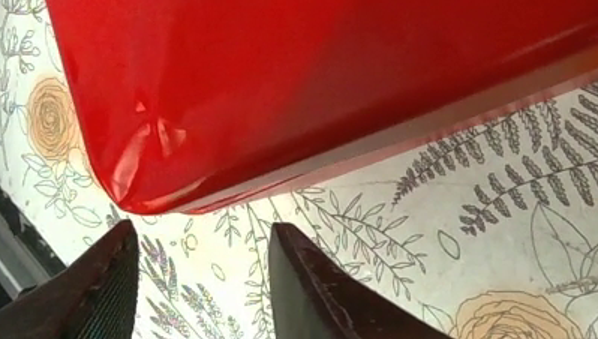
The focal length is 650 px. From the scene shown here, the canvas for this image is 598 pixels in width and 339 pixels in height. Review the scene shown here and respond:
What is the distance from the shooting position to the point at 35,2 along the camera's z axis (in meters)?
0.289

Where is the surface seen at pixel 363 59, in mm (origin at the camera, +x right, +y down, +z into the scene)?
(12, -21, 127)

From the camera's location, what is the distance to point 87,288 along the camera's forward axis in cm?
9.9

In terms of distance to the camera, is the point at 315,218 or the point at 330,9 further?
the point at 315,218

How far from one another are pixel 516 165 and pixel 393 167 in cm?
3.6

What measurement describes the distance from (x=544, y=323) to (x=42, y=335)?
0.481 feet

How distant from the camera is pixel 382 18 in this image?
0.124 meters

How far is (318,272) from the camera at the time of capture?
4.42 inches

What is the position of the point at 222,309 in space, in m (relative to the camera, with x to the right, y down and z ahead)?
(-0.030, 0.053, 0.246)

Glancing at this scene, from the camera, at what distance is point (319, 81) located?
5.17 inches

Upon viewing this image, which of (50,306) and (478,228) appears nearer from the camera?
(50,306)

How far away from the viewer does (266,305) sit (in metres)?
0.236

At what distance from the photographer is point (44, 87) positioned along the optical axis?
0.292m

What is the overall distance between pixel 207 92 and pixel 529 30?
68 millimetres

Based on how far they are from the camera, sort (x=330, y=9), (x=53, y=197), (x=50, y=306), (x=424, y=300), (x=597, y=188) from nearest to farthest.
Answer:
(x=50, y=306), (x=330, y=9), (x=597, y=188), (x=424, y=300), (x=53, y=197)

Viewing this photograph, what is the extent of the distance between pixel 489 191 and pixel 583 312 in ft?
0.128

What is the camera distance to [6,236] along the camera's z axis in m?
0.327

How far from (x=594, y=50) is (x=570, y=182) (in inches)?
2.95

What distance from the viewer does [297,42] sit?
5.25 inches

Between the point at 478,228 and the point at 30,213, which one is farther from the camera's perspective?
the point at 30,213

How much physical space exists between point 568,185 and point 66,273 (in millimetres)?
132

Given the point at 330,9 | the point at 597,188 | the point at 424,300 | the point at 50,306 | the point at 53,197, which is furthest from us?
the point at 53,197

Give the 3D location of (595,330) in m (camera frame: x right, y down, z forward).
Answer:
(0.076, 0.042, 0.180)
